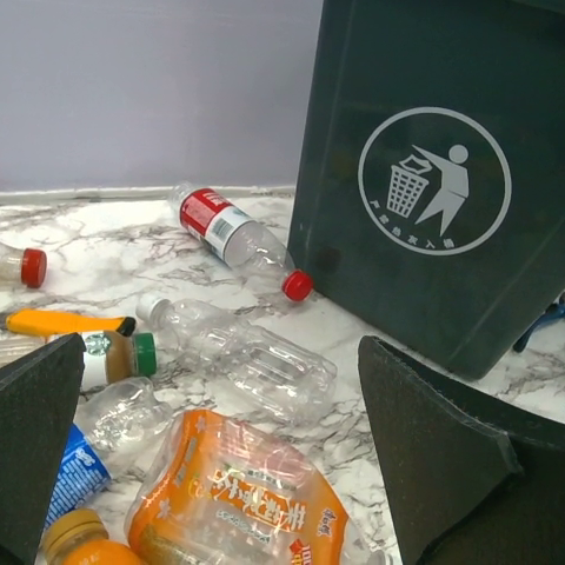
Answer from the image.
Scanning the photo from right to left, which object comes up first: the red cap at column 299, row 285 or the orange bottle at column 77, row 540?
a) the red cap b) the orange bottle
a

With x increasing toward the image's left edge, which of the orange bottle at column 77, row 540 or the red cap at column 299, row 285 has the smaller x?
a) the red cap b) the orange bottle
a

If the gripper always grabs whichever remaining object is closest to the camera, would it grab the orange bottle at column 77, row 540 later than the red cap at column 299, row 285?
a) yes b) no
b

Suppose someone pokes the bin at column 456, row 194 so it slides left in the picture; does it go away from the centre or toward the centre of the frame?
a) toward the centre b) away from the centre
a

